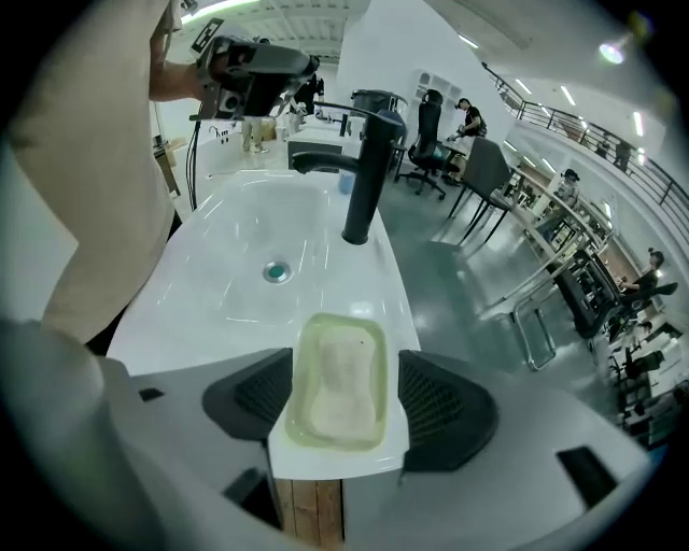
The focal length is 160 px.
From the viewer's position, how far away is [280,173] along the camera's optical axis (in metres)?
0.42

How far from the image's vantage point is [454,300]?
876 millimetres

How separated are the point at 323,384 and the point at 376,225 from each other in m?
0.28

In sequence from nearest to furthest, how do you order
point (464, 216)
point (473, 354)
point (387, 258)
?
point (387, 258), point (473, 354), point (464, 216)

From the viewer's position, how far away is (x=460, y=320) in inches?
31.24

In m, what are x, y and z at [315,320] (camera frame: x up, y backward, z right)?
(-0.053, -0.168, -0.030)

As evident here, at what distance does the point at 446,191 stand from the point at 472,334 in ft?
7.72

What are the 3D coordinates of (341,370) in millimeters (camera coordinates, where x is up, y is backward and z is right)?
(-93, -136, -2)

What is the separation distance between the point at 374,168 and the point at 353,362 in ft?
0.72

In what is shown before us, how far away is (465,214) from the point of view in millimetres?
1727

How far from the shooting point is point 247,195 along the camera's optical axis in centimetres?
33.6

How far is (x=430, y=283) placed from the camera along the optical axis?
3.091ft

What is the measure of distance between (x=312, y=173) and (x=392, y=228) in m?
0.95

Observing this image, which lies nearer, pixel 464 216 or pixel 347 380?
pixel 347 380

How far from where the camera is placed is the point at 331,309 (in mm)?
180

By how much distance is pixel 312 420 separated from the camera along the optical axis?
106 millimetres

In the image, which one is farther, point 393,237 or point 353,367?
point 393,237
